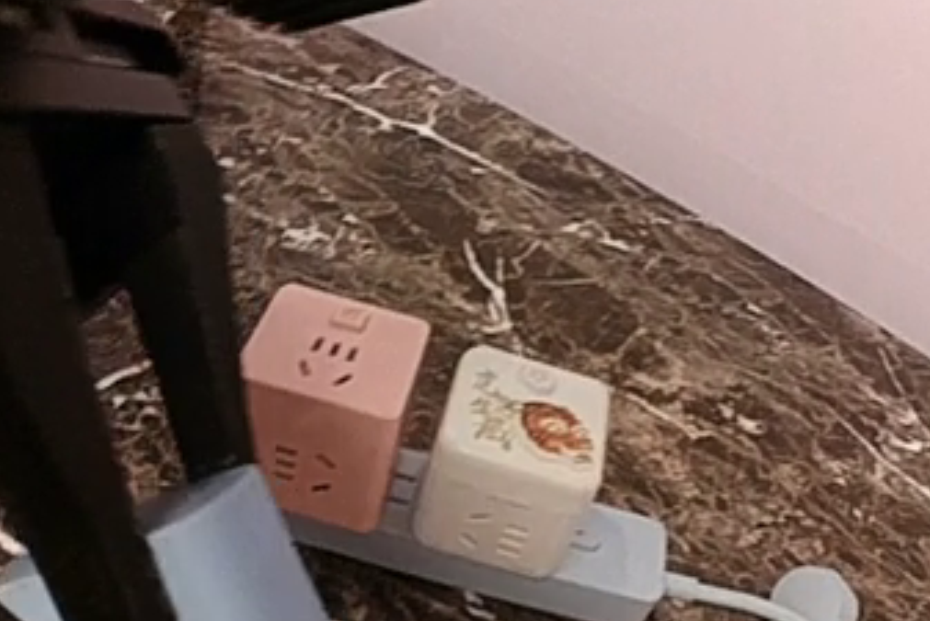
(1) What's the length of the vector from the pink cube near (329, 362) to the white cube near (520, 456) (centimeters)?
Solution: 7.3
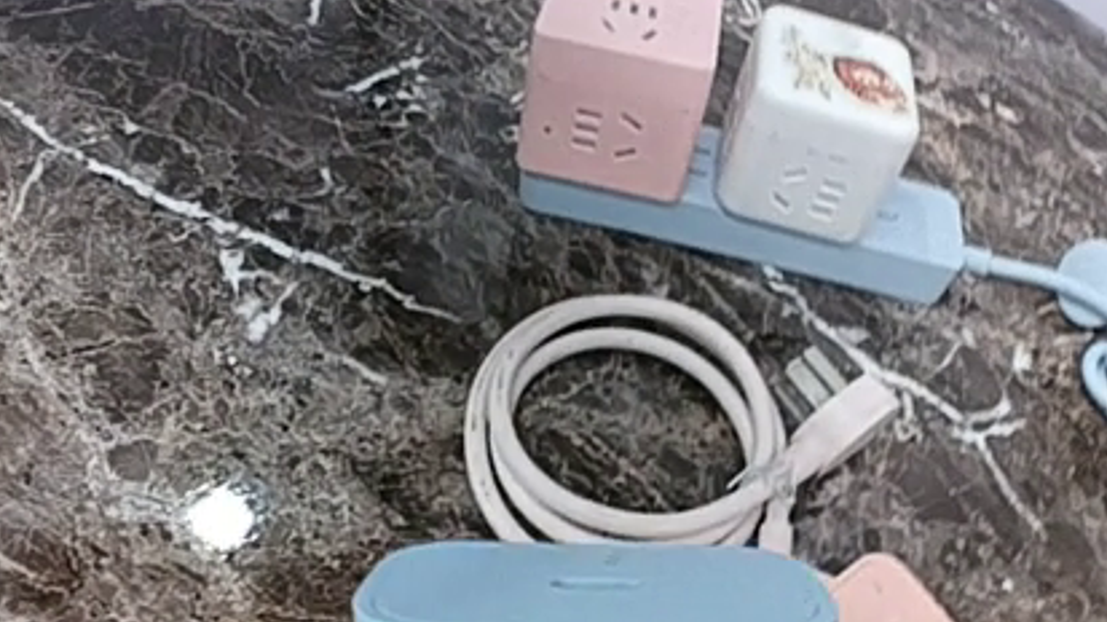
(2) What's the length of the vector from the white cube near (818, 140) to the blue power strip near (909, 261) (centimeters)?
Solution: 7.4
